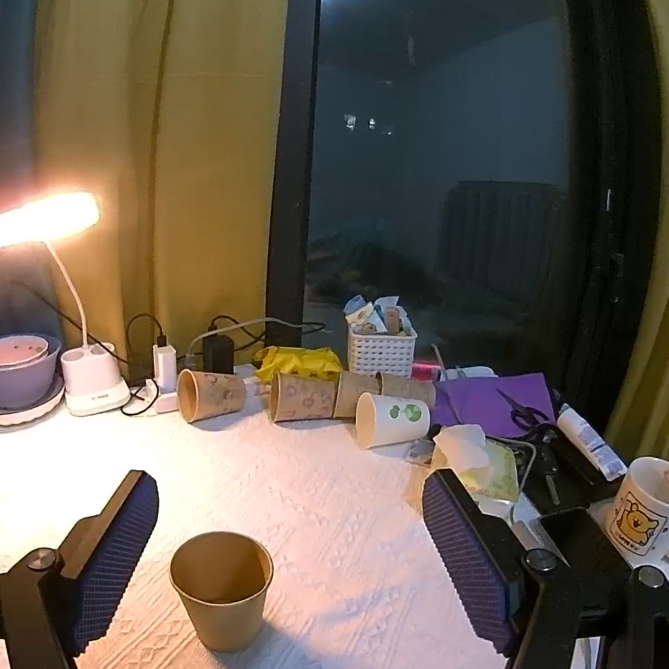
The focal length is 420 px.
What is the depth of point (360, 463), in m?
0.50
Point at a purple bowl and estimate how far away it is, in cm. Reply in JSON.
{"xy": [18, 386], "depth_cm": 50.5}
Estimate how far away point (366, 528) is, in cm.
39.4
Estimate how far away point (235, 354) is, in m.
0.70
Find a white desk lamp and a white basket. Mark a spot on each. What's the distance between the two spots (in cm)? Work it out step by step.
White desk lamp: at (97, 386), depth: about 60.6 cm
White basket: at (373, 353), depth: about 61.9 cm
Offset across the image: about 42.9 cm
Depth offset = 61.9 - 60.6 = 1.3 cm
Distance = sqrt(offset across the image^2 + depth offset^2) = sqrt(42.9^2 + 1.3^2) = 42.9 cm
